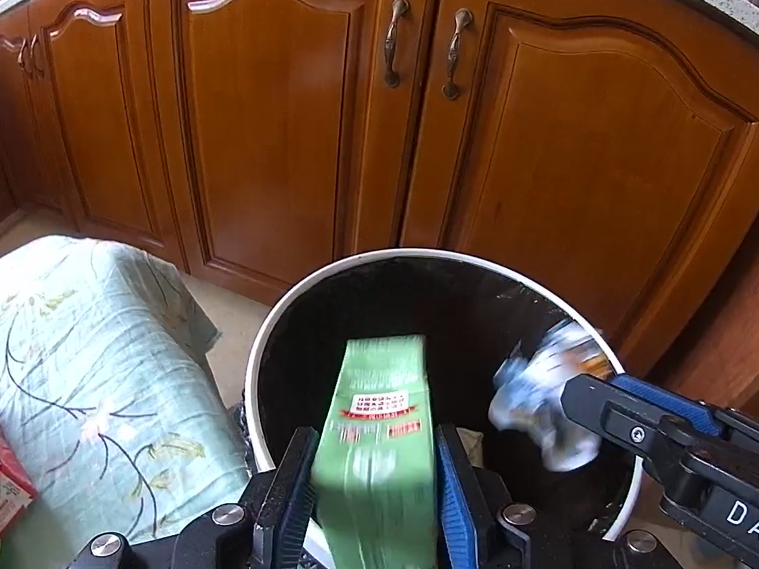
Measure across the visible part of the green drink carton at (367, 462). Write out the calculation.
Real span ≈ 3.1 cm
Edge pixels: (313, 464), (435, 460)
Span in pixels = √((435 − 313)² + (464 − 460)²) = 122 px
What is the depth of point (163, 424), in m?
0.18
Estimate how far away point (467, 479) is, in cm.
9.0
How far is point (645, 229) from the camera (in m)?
0.43
